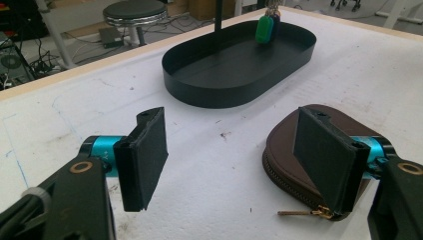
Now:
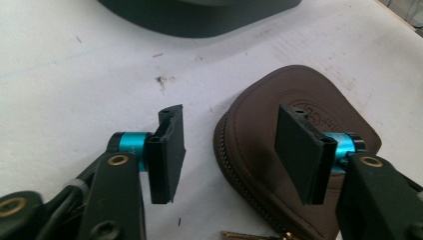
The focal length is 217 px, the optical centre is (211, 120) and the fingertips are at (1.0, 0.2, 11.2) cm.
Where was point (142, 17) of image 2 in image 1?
[205, 102]
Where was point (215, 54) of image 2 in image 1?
[253, 112]
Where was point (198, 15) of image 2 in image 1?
[237, 92]
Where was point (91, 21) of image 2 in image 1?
[178, 112]
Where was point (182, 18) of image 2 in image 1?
[228, 96]
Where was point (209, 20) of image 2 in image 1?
[244, 91]
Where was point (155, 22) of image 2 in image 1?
[213, 103]
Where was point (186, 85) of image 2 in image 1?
[238, 135]
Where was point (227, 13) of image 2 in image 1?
[257, 84]
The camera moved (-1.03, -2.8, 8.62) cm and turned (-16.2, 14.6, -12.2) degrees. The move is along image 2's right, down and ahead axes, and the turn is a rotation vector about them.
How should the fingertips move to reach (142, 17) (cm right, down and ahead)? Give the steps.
Same point in image 1: (205, 102)
Lens distortion: small
Without the rotation = (205, 102) rotated by (16.2, -14.6, 12.2) degrees = (157, 28)
Disparity in x = 157 - 142 = 15 px
Pixels from centre = 157 - 211 = -54 px
Depth = (focal length * move right - pixels from centre * move ahead) / disparity = (217 * (-1.03) - (-54) * 8.62) / 15 = (-223.51 - (-465.48)) / 15 = 241.97 / 15 = 16.1 cm
Right of the camera = (x - centre x) * depth / focal length = (142 - 211) * 16.1 / 217 = -5.1 cm
Down from the camera = (y - centre y) * depth / focal length = (17 - 120) * 16.1 / 217 = -7.6 cm
Offset = (right, down, depth) - fingertips = (-5.1, -7.6, 16.1) - (1.0, 0.2, 11.2) = (-6.1, -7.8, 4.9) cm
Between the fingers? no
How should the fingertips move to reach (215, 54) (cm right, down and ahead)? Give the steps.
Same point in image 1: (253, 112)
Lens distortion: small
Without the rotation = (253, 112) rotated by (16.2, -14.6, 12.2) degrees = (205, 53)
Disparity in x = 205 - 215 = -10 px
Pixels from centre = 205 - 211 = -6 px
Depth = (focal length * move right - pixels from centre * move ahead) / disparity = (217 * (-1.03) - (-6) * 8.62) / (-10) = (-223.51 - (-51.72)) / (-10) = -171.79 / (-10) = 17.2 cm
Right of the camera = (x - centre x) * depth / focal length = (215 - 211) * 17.2 / 217 = 0.3 cm
Down from the camera = (y - centre y) * depth / focal length = (54 - 120) * 17.2 / 217 = -5.2 cm
Offset = (right, down, depth) - fingertips = (0.3, -5.2, 17.2) - (1.0, 0.2, 11.2) = (-0.7, -5.4, 6.0) cm
Between the fingers? no
